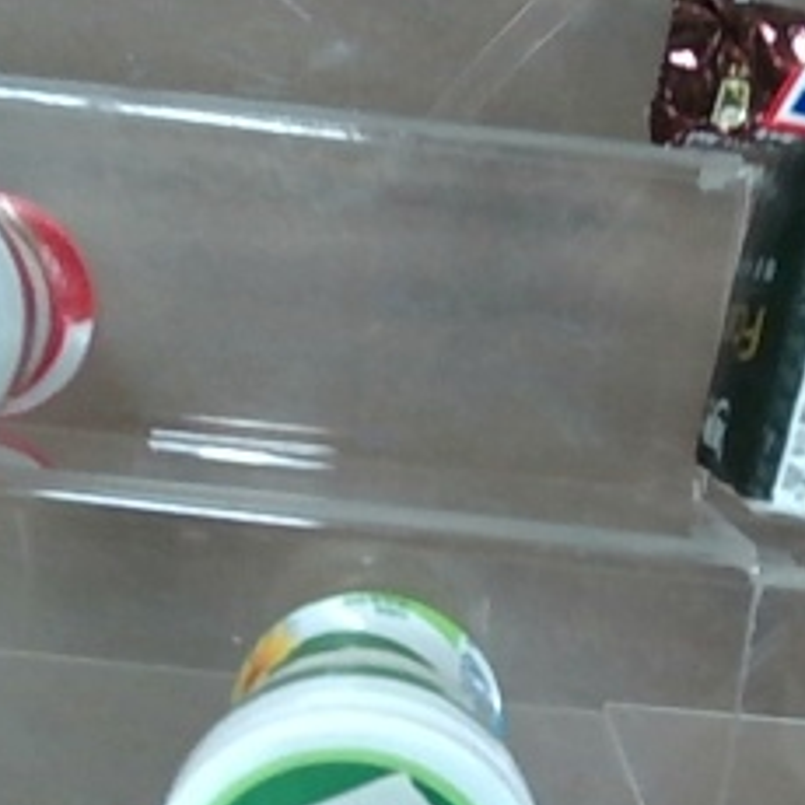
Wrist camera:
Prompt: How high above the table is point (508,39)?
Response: 0.0 cm

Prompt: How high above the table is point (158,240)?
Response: 8.6 cm

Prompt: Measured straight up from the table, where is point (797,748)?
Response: 14.7 cm

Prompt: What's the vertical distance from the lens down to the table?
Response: 40.1 cm

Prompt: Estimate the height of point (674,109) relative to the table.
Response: 3.5 cm

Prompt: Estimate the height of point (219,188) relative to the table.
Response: 8.6 cm

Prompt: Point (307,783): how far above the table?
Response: 23.3 cm

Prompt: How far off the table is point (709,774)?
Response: 14.7 cm

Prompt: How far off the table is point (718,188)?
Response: 8.4 cm

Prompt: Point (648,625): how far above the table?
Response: 14.6 cm

